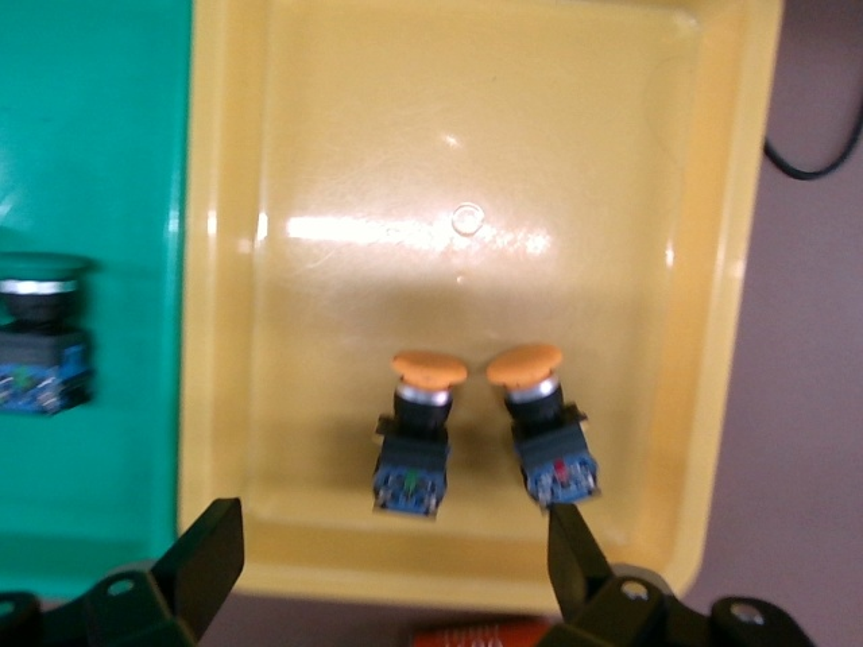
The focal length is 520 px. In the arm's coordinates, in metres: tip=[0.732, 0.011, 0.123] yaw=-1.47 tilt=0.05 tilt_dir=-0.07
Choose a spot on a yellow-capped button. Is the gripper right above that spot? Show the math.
Yellow-capped button: pixel (522, 367)
Where the gripper would land: (409, 432)
Offset right in the picture ≈ 0.055 m
Offset up in the picture ≈ 0.032 m
Picture right, in the arm's axes = (cos(yaw), sin(yaw)) = (cos(-1.47), sin(-1.47)) = (0.101, -0.995)
Picture up, in the arm's axes = (-sin(yaw), cos(yaw)) = (0.995, 0.101)
Move = offset right * picture right + offset up * picture up = 0.055 * (0.101, -0.995) + 0.032 * (0.995, 0.101) = (0.037, -0.051) m
New position = tip + move = (0.732, 0.011) + (0.037, -0.051) = (0.769, -0.040) m
Length of the move = sqrt(0.037^2 + (-0.051)^2) = 0.063 m
Lined up (within 0.02 m)? 0.063 >= 0.02, so no
